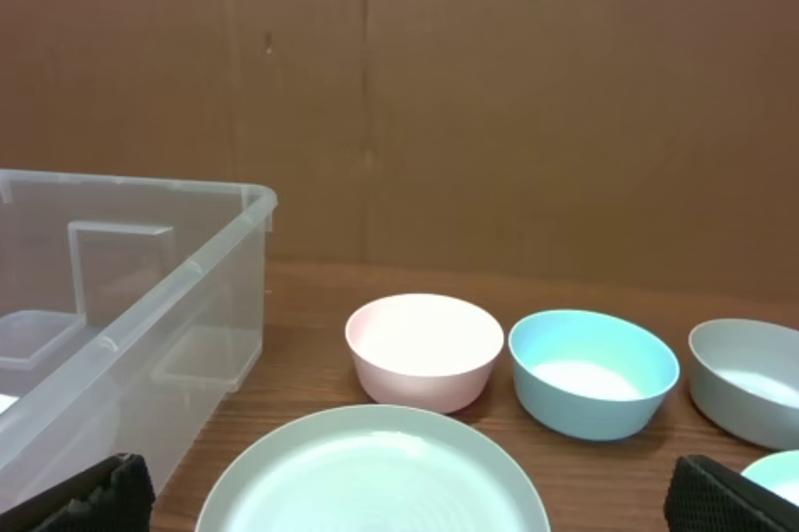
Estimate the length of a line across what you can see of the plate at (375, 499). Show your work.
True size ≈ 18.9 cm
Edges: (207, 498), (539, 498)
Size in pixels = 539 − 207 = 332 px
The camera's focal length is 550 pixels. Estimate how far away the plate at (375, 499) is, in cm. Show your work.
Distance from the camera = focal length × true size ÷ size in pixels = 550 × 18.9 ÷ 332 = 31.3 cm
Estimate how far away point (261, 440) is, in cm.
34.3
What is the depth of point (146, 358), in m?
0.26
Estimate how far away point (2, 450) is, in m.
0.17
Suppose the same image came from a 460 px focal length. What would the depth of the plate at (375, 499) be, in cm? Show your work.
Distance from the camera = focal length × true size ÷ size in pixels = 460 × 18.9 ÷ 332 = 26.2 cm
